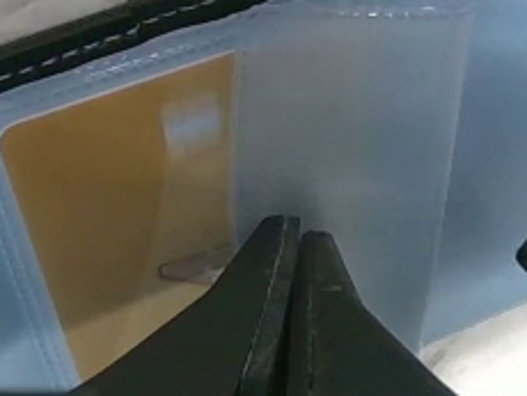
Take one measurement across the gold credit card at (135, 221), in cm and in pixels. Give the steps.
Physical size ≈ 3.0 cm
Endpoints: (37, 255), (228, 190)
Size in the image = √((228 - 37)² + (255 - 190)²) = 202 px
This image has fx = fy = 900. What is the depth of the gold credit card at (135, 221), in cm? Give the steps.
Depth = focal length · physical size / size in the image = 900 · 3.0 / 202 = 13.4 cm
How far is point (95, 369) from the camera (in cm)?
15.1
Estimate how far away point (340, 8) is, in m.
0.133
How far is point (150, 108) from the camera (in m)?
0.126
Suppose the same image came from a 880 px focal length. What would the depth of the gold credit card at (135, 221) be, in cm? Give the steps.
Depth = focal length · physical size / size in the image = 880 · 3.0 / 202 = 13.1 cm
